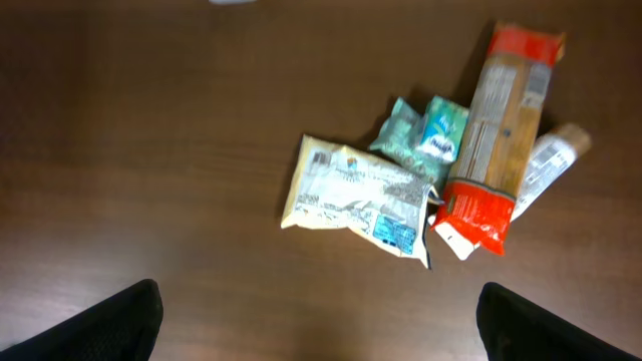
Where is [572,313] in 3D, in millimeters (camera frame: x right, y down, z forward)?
(329, 174, 417)

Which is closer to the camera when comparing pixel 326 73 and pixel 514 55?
pixel 514 55

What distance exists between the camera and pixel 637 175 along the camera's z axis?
0.43 meters

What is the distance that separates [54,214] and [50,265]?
8.3 centimetres

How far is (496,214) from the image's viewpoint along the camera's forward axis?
1.229 ft

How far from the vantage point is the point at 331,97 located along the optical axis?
1.618 ft

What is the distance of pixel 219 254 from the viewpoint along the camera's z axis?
0.49m

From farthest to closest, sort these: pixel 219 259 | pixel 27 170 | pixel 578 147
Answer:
pixel 27 170, pixel 219 259, pixel 578 147

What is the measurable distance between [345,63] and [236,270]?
35.2 cm

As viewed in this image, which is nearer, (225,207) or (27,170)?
(225,207)

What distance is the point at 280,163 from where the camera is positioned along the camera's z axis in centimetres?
49.2

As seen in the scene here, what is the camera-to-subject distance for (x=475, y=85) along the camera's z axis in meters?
0.47

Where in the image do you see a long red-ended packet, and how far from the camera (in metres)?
(507, 119), 0.403 metres

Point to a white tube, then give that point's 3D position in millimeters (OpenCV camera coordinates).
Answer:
(554, 158), at (290, -25, 397)

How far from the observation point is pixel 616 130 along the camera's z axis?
0.44 m

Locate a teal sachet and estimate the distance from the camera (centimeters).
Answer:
(426, 127), 41.2 centimeters

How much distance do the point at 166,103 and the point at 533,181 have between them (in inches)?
21.52

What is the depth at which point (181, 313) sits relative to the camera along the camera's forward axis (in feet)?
1.59

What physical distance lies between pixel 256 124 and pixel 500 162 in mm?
341

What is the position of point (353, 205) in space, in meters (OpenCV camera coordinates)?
(0.046, 0.034, 0.424)
